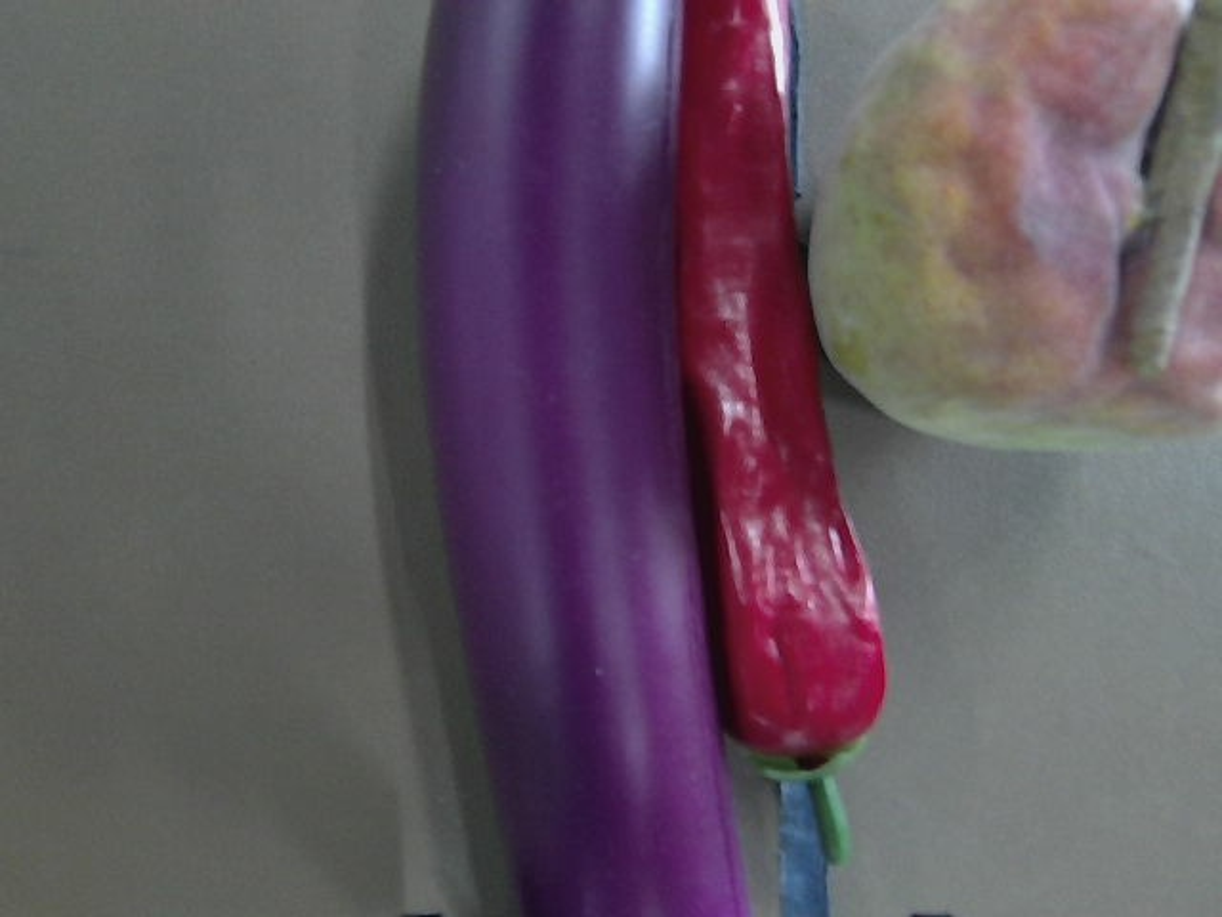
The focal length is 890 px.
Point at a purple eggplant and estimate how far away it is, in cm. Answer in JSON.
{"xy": [548, 94], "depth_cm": 12.8}
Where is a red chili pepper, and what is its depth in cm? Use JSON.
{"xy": [799, 612], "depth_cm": 14.1}
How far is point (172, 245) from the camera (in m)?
0.161
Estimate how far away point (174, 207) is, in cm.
16.1
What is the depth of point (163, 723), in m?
0.156
